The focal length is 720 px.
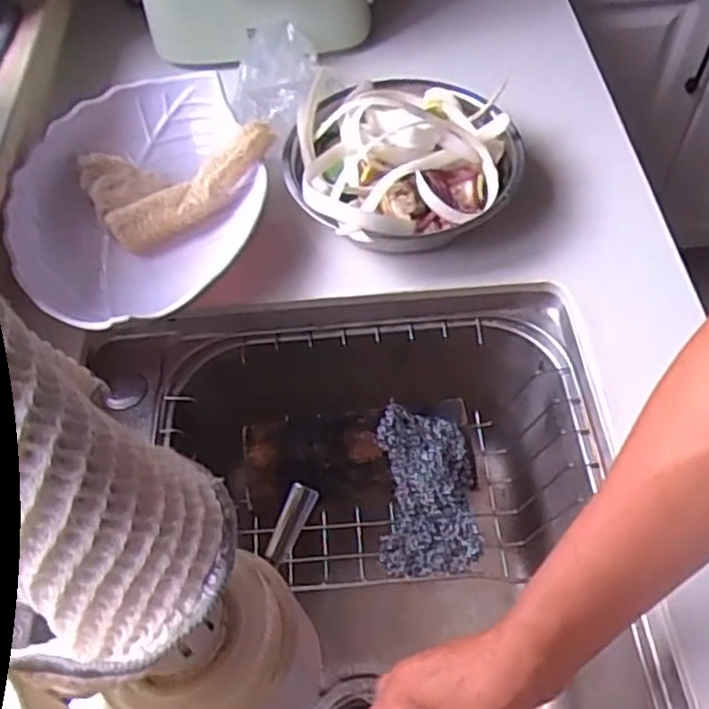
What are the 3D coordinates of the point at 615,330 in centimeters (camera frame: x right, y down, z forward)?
(21.1, -1.9, 58.1)

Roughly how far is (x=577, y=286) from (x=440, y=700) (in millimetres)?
344

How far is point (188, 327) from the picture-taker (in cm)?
62.4

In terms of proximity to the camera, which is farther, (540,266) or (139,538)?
(540,266)

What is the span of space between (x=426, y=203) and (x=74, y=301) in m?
0.295

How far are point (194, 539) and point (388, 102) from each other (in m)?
0.540

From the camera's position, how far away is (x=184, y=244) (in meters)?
0.638

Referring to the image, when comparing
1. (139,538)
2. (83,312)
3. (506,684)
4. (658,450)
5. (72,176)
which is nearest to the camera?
(139,538)

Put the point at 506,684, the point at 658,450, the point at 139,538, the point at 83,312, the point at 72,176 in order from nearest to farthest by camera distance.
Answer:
the point at 139,538 → the point at 658,450 → the point at 506,684 → the point at 83,312 → the point at 72,176

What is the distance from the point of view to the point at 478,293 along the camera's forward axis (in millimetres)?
617

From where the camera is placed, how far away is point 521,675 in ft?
1.285

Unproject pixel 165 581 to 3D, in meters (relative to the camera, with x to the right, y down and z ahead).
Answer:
(-0.044, 0.052, 0.166)

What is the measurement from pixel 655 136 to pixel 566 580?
3.867 feet

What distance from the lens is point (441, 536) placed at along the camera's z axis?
581 millimetres

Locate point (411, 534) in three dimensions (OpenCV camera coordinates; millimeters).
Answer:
(46, 146, 583)

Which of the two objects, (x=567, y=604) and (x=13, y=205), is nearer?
(x=567, y=604)

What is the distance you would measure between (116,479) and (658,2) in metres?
1.226

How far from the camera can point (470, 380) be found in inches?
25.52

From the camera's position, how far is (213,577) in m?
0.172

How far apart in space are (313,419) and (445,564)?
179 mm

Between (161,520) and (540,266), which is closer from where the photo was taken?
(161,520)

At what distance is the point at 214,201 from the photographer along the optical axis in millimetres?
642

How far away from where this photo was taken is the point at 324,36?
32.08 inches
